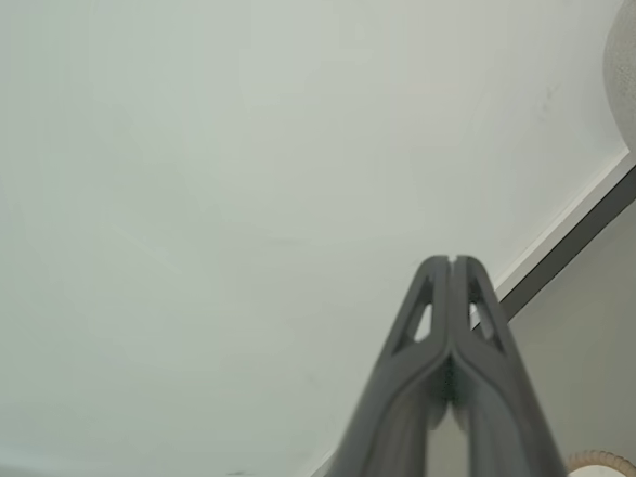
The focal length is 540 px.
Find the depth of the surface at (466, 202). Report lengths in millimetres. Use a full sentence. In camera coordinates, the surface at (466, 202) has a depth of 716 mm.
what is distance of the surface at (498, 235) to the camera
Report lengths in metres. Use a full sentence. Seen from the camera, the surface at (498, 235) lies at a depth of 0.741 m.
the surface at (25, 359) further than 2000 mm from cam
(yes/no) No
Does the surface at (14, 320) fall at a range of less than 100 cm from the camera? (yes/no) Yes
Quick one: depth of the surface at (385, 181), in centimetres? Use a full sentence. In this image, the depth of the surface at (385, 181) is roughly 70.8 cm.
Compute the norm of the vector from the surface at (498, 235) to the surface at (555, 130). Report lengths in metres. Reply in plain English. Straight-line distance, the surface at (498, 235) to the surface at (555, 130): 0.174 m.
